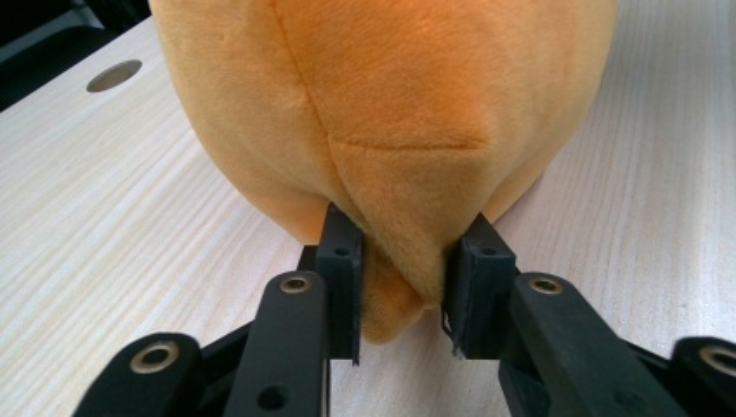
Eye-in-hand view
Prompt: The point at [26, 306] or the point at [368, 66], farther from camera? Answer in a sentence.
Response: Out of the point at [26, 306] and the point at [368, 66], the one further from the camera is the point at [26, 306].

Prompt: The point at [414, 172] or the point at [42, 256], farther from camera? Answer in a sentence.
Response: Out of the point at [414, 172] and the point at [42, 256], the one further from the camera is the point at [42, 256].

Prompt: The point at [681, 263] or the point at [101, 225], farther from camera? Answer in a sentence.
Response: Out of the point at [681, 263] and the point at [101, 225], the one further from the camera is the point at [101, 225].

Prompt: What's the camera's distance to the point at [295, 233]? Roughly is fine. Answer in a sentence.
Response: The range from the camera to the point at [295, 233] is 110 mm.

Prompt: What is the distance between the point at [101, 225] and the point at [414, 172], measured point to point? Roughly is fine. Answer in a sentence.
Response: The straight-line distance between the point at [101, 225] and the point at [414, 172] is 191 mm.

